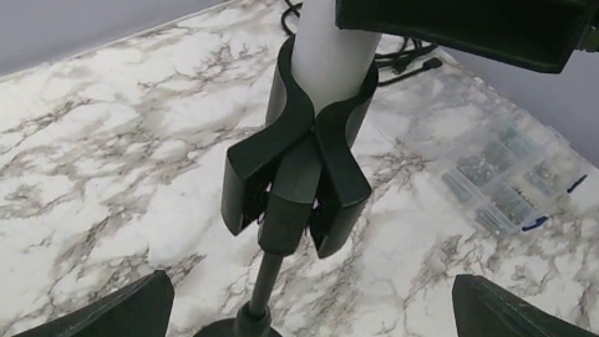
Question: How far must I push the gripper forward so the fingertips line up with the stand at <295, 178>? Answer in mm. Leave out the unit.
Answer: 45

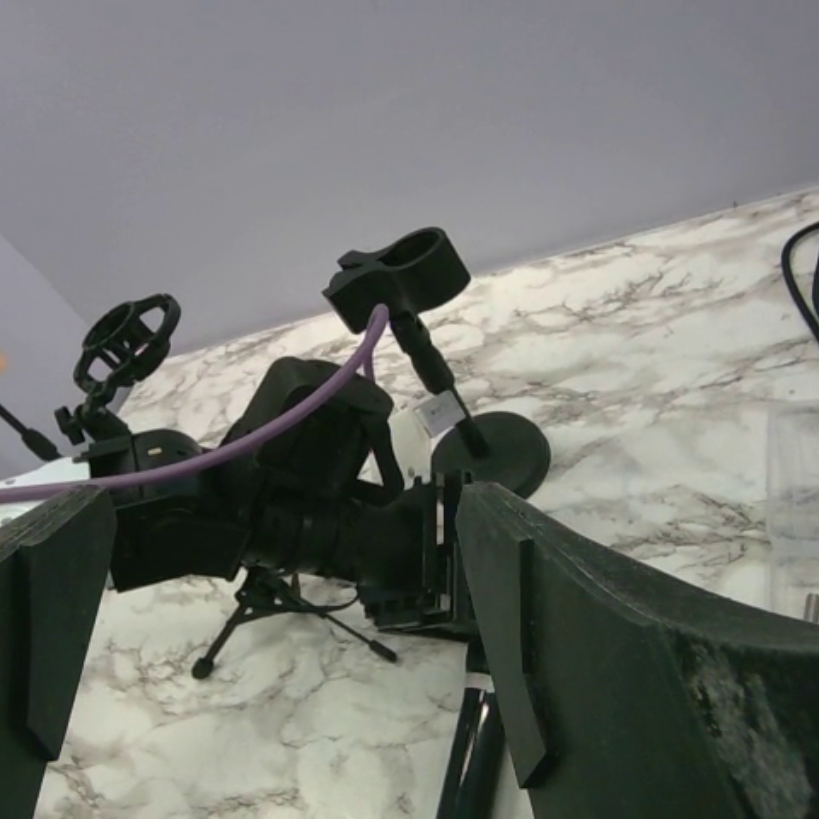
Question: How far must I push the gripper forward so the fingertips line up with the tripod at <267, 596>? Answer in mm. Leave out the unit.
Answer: 163

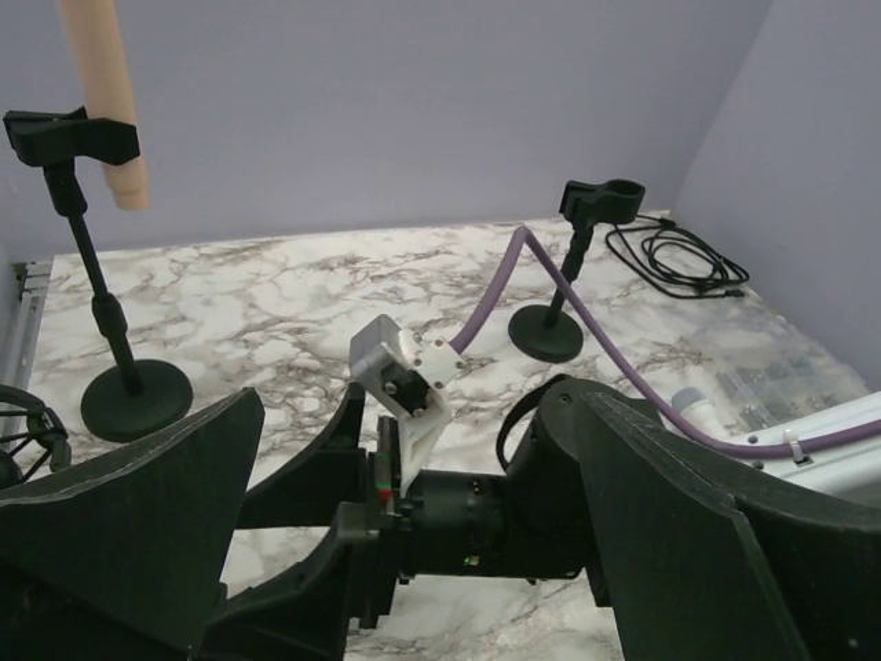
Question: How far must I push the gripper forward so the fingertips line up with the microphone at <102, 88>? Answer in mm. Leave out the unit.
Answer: 307

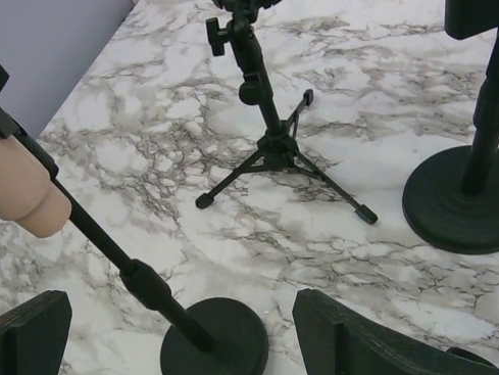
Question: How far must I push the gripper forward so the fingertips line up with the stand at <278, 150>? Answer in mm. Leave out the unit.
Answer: 256

